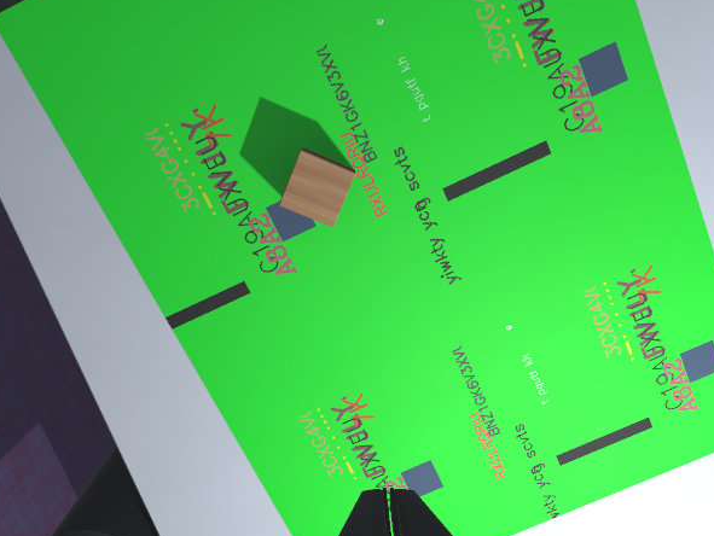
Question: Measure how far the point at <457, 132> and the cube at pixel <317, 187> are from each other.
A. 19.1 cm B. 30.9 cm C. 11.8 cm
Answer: C. 11.8 cm

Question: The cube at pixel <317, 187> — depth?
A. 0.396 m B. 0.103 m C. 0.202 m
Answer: A. 0.396 m

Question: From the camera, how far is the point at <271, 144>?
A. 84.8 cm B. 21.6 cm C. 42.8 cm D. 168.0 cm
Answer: C. 42.8 cm

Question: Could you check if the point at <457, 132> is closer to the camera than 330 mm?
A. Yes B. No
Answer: B. No

